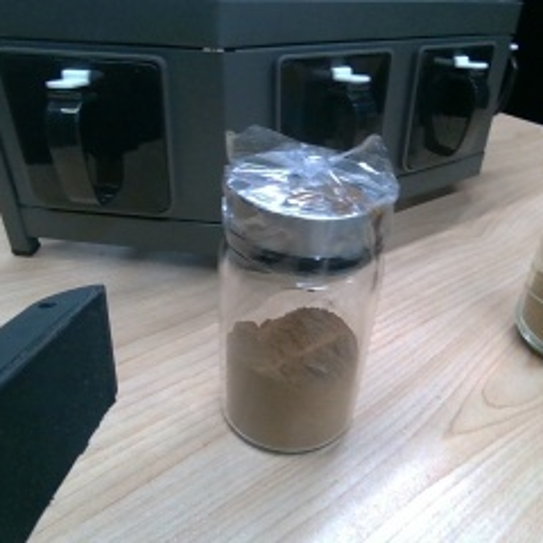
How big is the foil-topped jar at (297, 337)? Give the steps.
Physical size ≈ 12.1 cm
Edge pixels: (288, 454), (314, 145)
Size in pixels = √((314 − 288)² + (454 − 145)²) = 310 px
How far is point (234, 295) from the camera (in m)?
0.173
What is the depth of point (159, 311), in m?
0.272
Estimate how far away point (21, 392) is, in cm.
6.7
